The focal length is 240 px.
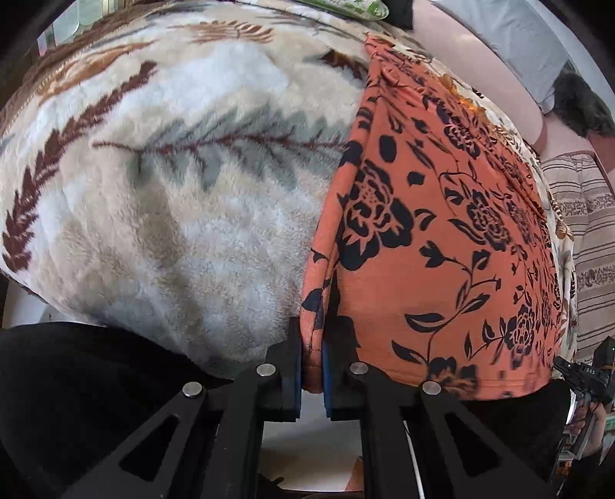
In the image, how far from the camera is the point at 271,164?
0.389 ft

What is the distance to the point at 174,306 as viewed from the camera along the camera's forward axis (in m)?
0.10

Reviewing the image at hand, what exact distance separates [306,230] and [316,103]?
0.11 meters

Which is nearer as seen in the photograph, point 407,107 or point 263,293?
point 263,293

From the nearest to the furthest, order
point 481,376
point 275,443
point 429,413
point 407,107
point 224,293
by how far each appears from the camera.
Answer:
1. point 429,413
2. point 224,293
3. point 481,376
4. point 407,107
5. point 275,443

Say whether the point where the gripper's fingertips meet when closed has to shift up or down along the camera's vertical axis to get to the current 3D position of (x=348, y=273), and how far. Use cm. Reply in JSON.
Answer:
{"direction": "up", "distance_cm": 3.0}

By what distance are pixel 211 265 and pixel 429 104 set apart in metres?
0.28

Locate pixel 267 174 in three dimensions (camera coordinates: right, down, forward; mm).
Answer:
(-21, -47, 116)

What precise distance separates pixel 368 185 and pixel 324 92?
9.8 cm

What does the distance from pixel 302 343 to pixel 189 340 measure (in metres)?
0.06

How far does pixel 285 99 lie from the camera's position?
0.446 feet

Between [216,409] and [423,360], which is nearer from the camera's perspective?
[216,409]

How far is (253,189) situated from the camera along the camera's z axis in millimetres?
112

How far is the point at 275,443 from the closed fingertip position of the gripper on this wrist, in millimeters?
450

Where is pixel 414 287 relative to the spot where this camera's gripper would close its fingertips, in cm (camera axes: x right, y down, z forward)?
(6.6, -2.1, 0.2)

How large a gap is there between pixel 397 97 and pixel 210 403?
290 millimetres

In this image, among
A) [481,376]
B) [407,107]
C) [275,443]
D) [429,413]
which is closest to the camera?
[429,413]

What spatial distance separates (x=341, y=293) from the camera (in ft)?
0.39

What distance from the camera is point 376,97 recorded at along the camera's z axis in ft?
0.56

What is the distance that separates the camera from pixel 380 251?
0.431ft

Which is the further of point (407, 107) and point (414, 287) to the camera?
point (407, 107)

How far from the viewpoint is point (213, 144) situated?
0.11 metres

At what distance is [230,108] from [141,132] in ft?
0.19

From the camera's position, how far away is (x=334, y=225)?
11.6 centimetres

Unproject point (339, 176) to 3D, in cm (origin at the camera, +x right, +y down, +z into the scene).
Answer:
(1.9, -5.0, 12.8)

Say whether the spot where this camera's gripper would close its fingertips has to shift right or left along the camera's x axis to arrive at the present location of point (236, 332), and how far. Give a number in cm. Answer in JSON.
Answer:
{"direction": "left", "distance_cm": 3.5}

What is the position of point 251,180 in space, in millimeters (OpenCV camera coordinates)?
(-28, -43, 112)
